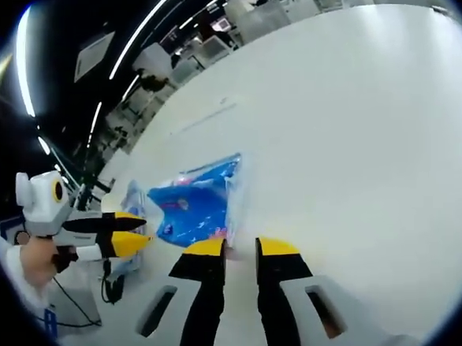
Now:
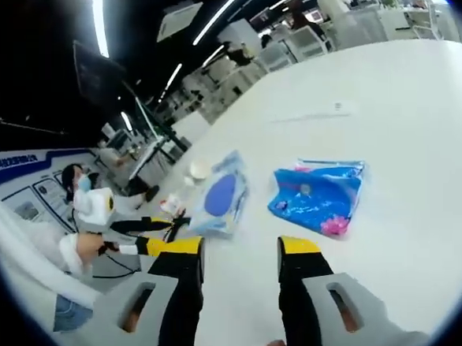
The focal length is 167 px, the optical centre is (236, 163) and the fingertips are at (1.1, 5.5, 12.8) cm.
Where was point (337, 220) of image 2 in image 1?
[219, 233]
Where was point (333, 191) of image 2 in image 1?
[210, 199]
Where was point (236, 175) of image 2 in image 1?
[138, 206]
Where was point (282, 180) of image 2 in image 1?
[161, 200]
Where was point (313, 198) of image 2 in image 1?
[194, 212]
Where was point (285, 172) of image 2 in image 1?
[157, 191]
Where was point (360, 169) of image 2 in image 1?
[237, 161]
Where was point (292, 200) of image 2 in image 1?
[175, 221]
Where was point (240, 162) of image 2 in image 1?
[139, 192]
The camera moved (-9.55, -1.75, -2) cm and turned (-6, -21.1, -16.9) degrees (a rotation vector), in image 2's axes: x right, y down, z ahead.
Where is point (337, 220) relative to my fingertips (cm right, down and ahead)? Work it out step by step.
Same point in image 1: (219, 233)
Lens distortion: too large to triangulate
Depth ≈ 16.1 cm
Right of the camera ≈ 11.7 cm
Down from the camera ≈ 6.6 cm
Offset = (right, down, depth) − fingertips = (11.7, 6.6, 16.1) − (1.1, 5.5, 12.8) = (10.6, 1.1, 3.3) cm
Would the fingertips close on that exact spot? no
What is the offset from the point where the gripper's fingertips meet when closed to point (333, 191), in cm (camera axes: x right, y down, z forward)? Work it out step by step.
Same point in image 1: (210, 199)
Lens distortion: too large to triangulate
Depth ≈ 18.3 cm
Right of the camera ≈ 12.2 cm
Down from the camera ≈ 3.6 cm
Offset = (right, down, depth) − fingertips = (12.2, 3.6, 18.3) − (1.1, 5.5, 12.8) = (11.1, -1.9, 5.5) cm
Would the fingertips close on that exact spot? no
